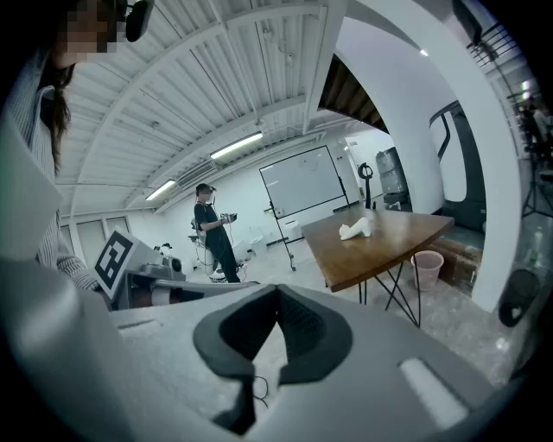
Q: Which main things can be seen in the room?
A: There are people, a wooden table with a white object on it, a whiteboard, a waste bin and ceiling lights.
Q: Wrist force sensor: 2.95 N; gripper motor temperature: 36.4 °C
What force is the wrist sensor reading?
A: The wrist force sensor reads 2.95 N.
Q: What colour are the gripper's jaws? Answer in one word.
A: Black
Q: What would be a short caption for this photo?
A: Gripper view of a bright workshop
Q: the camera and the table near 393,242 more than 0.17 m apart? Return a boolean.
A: True
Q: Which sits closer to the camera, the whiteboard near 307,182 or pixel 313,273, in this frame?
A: pixel 313,273
